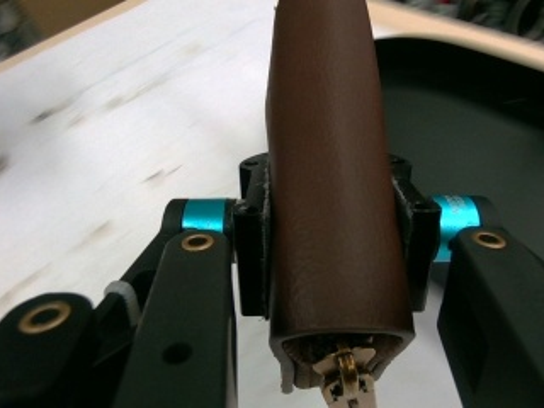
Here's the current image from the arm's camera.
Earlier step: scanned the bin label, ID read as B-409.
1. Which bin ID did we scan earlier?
Bin B-409
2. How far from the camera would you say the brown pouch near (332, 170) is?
~9.0 cm
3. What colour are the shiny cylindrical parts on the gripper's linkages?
They're a bright turquoise blue.
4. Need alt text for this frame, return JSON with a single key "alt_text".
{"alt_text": "Wrist camera view of a two-jaw gripper holding a zippered case above a worn work surface"}
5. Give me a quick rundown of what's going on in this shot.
A black two-jaw gripper is clamping a brown, leather-like item with a metal zipper pull at the near end. Below it is a white surface with scuff marks, with a dark tray or pan-like object on the right. The background at the top is blurry and cluttered.
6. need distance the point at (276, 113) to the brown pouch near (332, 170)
~2.9 cm
